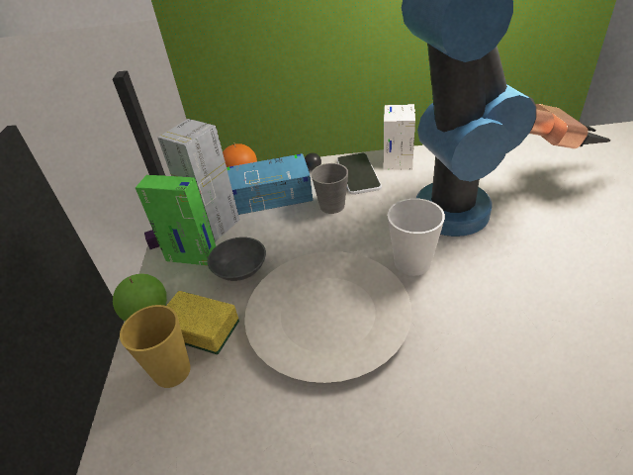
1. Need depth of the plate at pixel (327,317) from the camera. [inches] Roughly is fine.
28
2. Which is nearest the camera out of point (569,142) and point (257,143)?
point (569,142)
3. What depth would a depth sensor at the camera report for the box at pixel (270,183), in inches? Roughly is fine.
36
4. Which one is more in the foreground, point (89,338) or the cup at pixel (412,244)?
cup at pixel (412,244)
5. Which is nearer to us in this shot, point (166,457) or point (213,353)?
point (166,457)
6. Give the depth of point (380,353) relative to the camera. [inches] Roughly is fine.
26
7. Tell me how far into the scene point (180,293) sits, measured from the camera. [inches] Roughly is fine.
29
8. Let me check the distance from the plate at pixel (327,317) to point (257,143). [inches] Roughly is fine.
32
